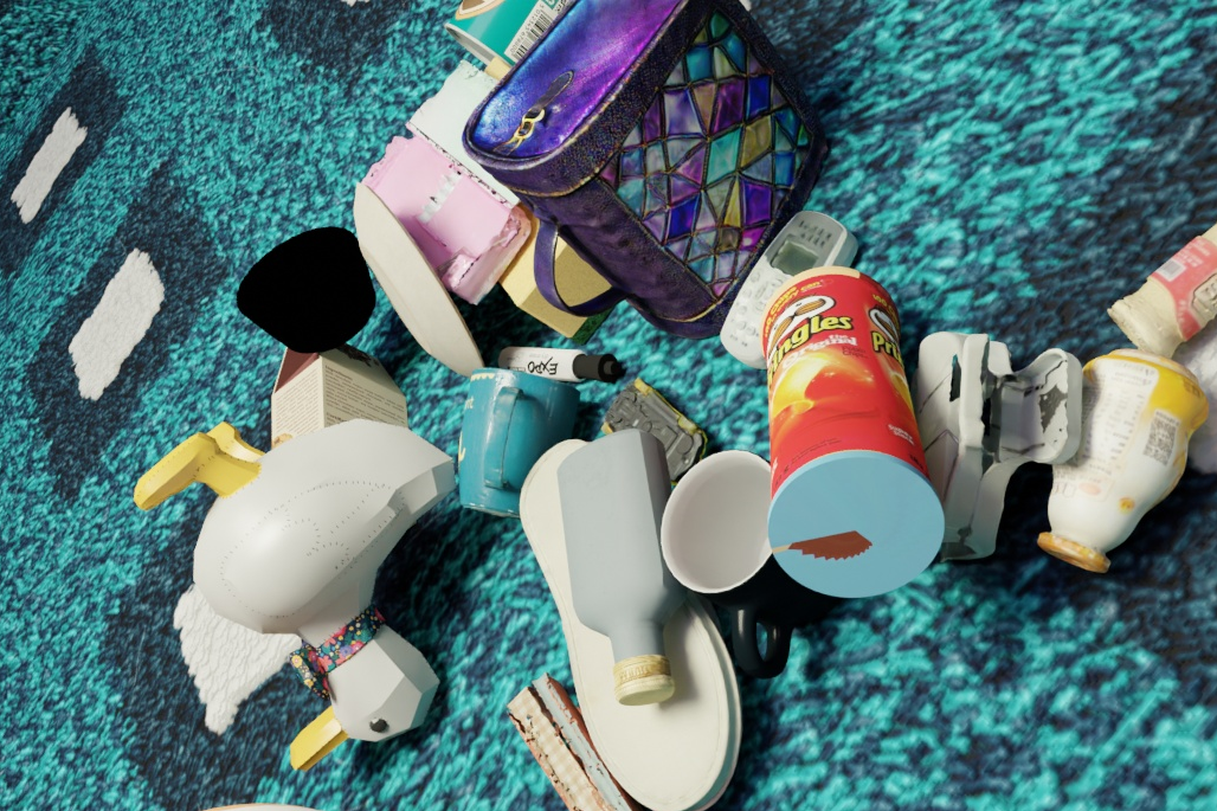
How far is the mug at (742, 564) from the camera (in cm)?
63.3
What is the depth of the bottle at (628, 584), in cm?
65.9
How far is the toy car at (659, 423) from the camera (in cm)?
77.1
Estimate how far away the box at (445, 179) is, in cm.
90.3
